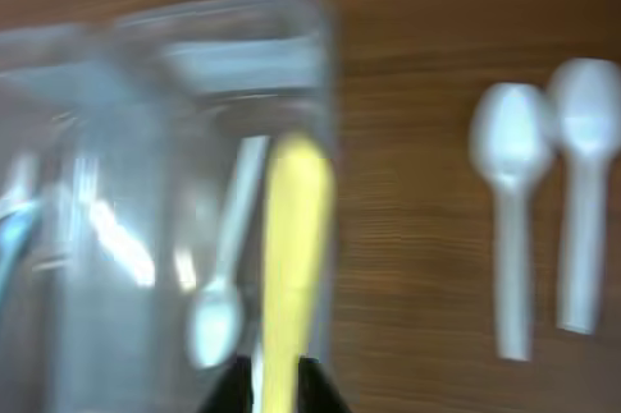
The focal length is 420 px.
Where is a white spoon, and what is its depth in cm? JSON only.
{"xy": [589, 90], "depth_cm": 25.5}
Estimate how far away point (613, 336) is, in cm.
23.9
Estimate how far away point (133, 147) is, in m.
0.337
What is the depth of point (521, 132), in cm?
26.3
